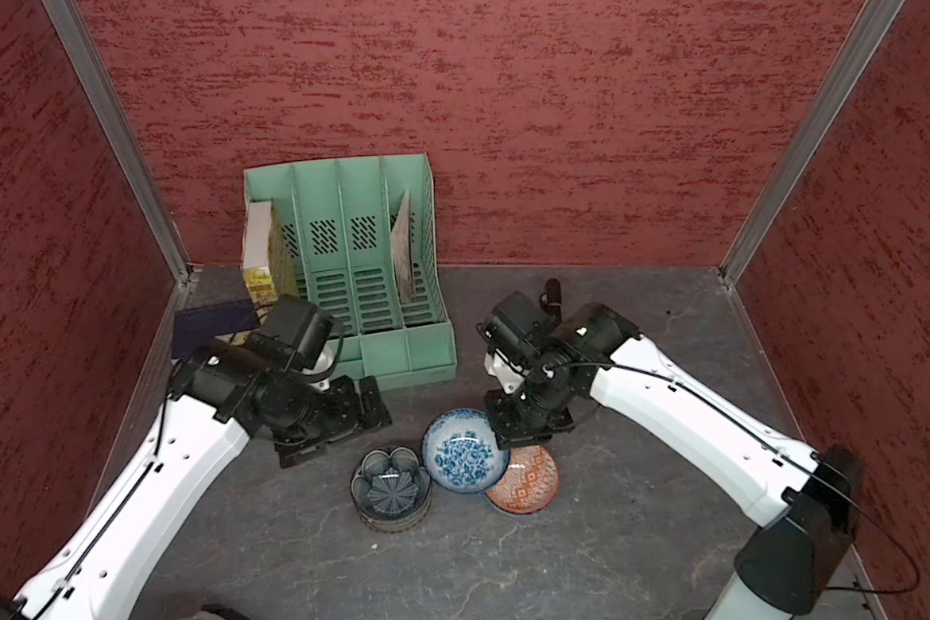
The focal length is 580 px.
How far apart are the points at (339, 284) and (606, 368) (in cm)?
75.3
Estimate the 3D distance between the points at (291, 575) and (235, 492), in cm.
16.5
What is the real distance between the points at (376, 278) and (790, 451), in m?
0.877
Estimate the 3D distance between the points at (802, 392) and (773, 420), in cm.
10.0
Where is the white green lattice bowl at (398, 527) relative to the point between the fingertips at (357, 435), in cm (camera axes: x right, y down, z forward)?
4.8, 14.4, 7.7
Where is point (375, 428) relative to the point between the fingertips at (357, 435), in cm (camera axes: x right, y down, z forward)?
3.3, -2.8, -9.6
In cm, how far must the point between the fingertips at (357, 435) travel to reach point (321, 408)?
13.0
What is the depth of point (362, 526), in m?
0.839
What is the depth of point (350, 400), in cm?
64.1
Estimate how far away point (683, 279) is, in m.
1.222
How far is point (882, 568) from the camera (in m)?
0.860
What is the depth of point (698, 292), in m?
1.199
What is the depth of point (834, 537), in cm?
48.6
